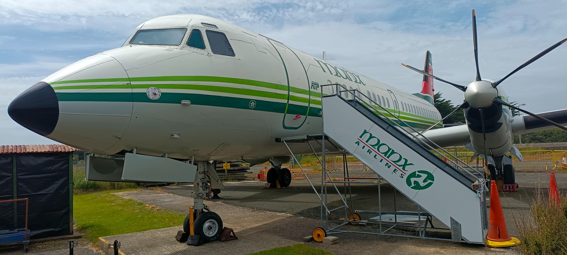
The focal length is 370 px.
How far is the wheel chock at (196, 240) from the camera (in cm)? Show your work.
Edge pixels: (186, 240), (204, 242)
Actual size ≈ 32.6 cm
Size in the image = √((204 - 186)² + (242 - 240)²) = 18 px
Distance = focal length · actual size / size in the image = 370 · 32.6 / 18 = 670.1 cm
